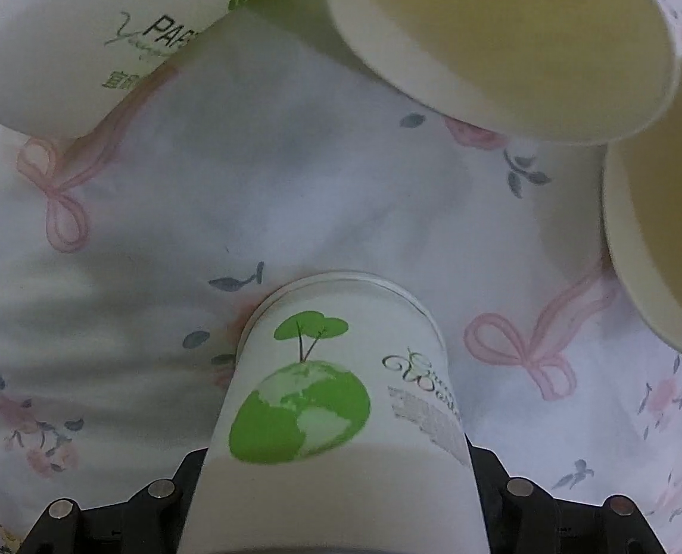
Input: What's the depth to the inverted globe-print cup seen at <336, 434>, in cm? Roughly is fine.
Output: It's about 5 centimetres away.
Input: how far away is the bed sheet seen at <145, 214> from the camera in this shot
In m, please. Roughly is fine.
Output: Its depth is about 0.09 metres.
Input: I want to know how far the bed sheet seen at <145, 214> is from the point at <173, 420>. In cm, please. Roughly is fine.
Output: Roughly 7 centimetres.
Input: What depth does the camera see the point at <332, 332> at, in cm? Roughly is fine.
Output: Around 7 centimetres.
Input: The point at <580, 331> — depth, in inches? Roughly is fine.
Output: That's 4 inches.
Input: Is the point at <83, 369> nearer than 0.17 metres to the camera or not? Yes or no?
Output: yes
